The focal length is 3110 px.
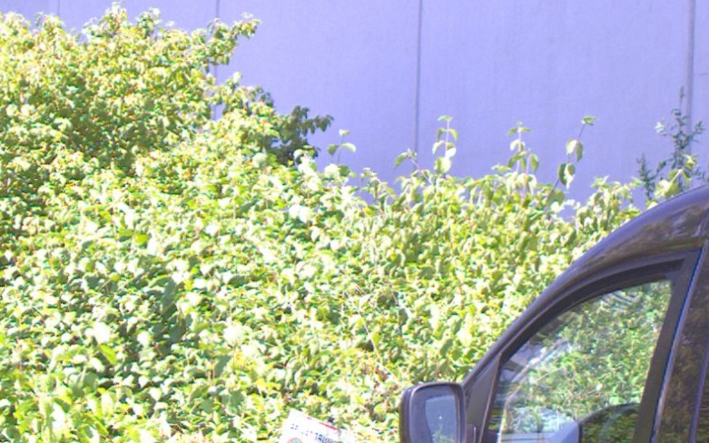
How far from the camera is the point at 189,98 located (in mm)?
17122

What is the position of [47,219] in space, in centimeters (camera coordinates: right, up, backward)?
(-163, 1, -1647)

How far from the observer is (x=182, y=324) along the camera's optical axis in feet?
41.8

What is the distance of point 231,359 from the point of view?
39.9 ft

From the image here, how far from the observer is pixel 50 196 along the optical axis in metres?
17.2

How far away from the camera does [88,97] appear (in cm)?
1661

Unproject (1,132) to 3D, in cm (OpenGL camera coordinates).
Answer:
(-186, 47, -1633)

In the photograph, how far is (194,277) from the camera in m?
12.4

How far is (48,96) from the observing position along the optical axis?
16.4 meters

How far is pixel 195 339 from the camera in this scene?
12341 mm

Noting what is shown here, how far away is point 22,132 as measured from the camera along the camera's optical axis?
646 inches
